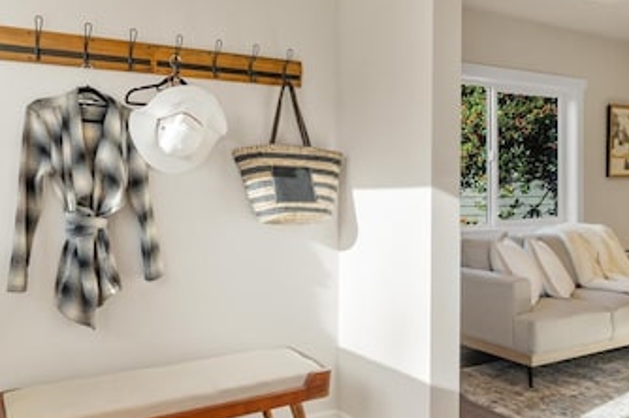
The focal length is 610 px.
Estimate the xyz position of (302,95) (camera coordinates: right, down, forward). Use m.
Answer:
(-0.07, -0.57, 3.06)

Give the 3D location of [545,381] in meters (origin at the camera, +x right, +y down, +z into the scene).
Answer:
(1.48, 1.11, 4.03)

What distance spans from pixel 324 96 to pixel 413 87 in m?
0.59

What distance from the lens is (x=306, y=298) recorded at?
10.2 feet

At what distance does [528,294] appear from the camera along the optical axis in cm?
395

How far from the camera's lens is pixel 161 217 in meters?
2.67

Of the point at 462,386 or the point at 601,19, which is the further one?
the point at 601,19

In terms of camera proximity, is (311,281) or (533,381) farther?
(533,381)

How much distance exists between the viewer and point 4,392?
2.28m

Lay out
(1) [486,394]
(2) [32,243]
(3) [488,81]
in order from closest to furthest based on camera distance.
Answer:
(2) [32,243] < (1) [486,394] < (3) [488,81]

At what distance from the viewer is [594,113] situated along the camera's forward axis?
5.62 meters

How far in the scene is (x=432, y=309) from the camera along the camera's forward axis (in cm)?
263

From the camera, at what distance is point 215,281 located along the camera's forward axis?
2.84 m

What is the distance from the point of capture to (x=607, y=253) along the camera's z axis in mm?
4904

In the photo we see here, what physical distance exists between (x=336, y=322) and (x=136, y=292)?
1.08 m

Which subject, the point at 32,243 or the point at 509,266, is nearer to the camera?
the point at 32,243

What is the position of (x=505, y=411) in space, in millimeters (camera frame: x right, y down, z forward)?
(1068, 1136, 3511)

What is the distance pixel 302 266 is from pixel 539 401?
1703mm

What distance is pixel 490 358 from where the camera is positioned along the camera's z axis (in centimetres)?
453

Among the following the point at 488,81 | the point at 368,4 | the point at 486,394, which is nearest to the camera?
the point at 368,4

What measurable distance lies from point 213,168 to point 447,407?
58.2 inches

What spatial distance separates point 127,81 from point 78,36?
0.26 m

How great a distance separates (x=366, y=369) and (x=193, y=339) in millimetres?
861
